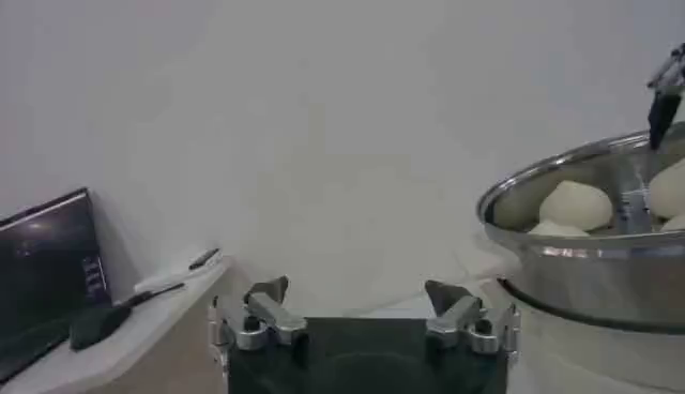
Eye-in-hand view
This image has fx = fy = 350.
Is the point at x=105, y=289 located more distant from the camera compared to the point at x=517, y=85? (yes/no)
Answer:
yes
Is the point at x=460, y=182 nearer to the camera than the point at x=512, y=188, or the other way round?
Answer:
the point at x=512, y=188
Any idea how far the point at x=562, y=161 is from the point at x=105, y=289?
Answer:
33.8 in
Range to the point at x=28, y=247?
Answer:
29.6 in
